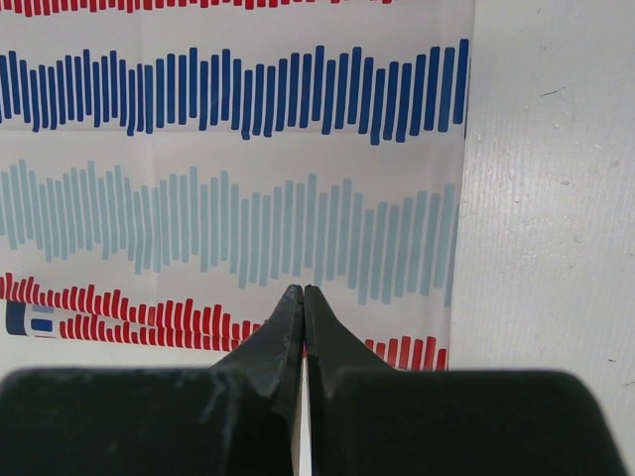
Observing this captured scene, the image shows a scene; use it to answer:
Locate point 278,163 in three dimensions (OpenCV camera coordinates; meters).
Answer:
(-0.027, -0.052, 0.295)

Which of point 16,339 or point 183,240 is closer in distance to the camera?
point 183,240

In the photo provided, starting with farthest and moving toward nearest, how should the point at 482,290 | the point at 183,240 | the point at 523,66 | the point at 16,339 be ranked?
the point at 16,339, the point at 183,240, the point at 482,290, the point at 523,66

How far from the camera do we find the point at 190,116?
302mm

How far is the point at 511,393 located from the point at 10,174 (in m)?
0.415

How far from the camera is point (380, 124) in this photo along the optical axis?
275 mm

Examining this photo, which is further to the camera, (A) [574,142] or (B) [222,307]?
(B) [222,307]

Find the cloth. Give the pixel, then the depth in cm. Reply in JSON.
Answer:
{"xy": [205, 198], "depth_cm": 31.2}

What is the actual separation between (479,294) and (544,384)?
269 millimetres

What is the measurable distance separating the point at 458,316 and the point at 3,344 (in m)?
0.408

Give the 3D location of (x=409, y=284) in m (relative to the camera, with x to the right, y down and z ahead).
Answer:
(0.062, 0.031, 0.292)

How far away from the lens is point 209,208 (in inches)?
12.31

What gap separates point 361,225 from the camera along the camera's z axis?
291 millimetres

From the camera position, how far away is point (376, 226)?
11.37 inches

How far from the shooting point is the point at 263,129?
0.293m

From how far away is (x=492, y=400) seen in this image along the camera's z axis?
0.107ft

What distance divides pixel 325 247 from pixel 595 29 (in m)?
0.202

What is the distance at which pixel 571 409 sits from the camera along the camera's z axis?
0.032m
